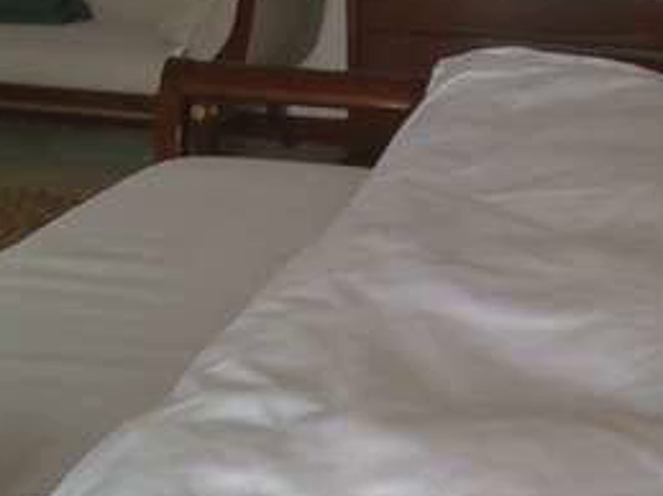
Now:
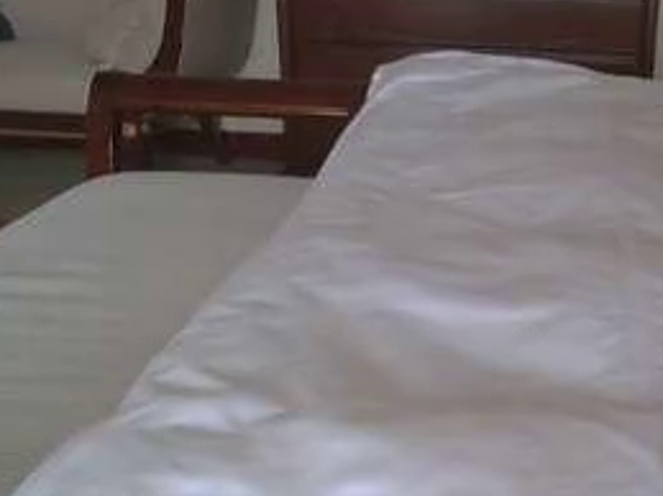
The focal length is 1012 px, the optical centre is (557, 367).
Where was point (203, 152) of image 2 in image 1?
[269, 135]
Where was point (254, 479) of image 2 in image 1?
[290, 474]
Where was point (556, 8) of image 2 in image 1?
[621, 4]
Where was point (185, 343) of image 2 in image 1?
[233, 337]
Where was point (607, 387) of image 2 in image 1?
[636, 399]
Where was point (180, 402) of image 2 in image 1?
[225, 396]
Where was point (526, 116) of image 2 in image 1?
[580, 117]
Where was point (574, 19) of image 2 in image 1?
[639, 15]
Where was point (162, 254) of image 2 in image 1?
[222, 240]
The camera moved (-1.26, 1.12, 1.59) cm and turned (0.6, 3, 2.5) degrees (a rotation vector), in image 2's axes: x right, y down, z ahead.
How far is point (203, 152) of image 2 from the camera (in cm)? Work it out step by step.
In image 1: (269, 135)
Lens distortion: small
Without the rotation = (269, 135) rotated by (-0.6, -3, -2.5) degrees = (202, 156)
Shift in y = 156 - 152 = 4 px, too small to triangulate
Depth ~ 339.2 cm
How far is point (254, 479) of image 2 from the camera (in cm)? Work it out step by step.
In image 1: (290, 474)
Lens distortion: small
Without the rotation = (290, 474) rotated by (-0.6, -3, -2.5) degrees = (237, 499)
Shift in y = 499 - 479 = 20 px
Pixels from centre = 499 - 367 = 132 px
Depth = (focal length * move down - pixels from centre * move ahead) / shift = (1012 * 1.12 - 132 * 1.59) / 20 = (1133.44 - 209.88) / 20 = 923.56 / 20 = 46.2 cm
